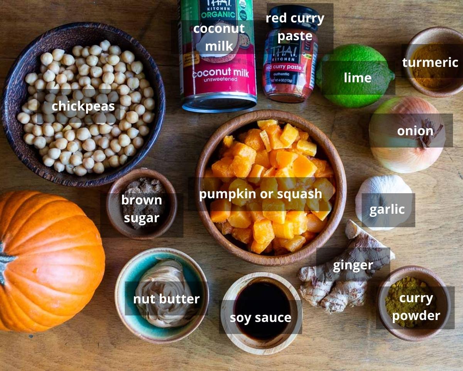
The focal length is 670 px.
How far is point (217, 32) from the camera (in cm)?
60.8
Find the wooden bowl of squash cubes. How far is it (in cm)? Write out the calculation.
Position in the image: (270, 187)
Edge pixels: (238, 116), (301, 258)
Apparent span = √((301 − 238)² + (258 − 116)²) = 155 px
Real span ≈ 14.5 cm
Distance = focal length × real span ÷ apparent span = 670 × 14.5 ÷ 155 = 62.7 cm
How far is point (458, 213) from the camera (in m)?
0.680
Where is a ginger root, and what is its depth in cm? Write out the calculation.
Position in the image: (345, 280)
Edge pixels: (310, 304), (378, 241)
Apparent span = √((378 − 310)² + (304 − 241)²) = 93 px
Real span ≈ 9.1 cm
Distance = focal length × real span ÷ apparent span = 670 × 9.1 ÷ 93 = 65.6 cm
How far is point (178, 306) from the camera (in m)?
0.633
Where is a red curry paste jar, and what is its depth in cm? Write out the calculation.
Position in the image: (291, 55)
Edge pixels: (285, 102), (296, 5)
Apparent span = √((296 − 285)² + (102 − 5)²) = 98 px
Real span ≈ 9.3 cm
Distance = focal length × real span ÷ apparent span = 670 × 9.3 ÷ 98 = 63.6 cm
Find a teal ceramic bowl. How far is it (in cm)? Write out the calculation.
Position in the image: (132, 283)
Edge pixels: (132, 332), (186, 255)
Apparent span = √((186 − 132)² + (332 − 255)²) = 94 px
Real span ≈ 9.1 cm
Distance = focal length × real span ÷ apparent span = 670 × 9.1 ÷ 94 = 64.9 cm
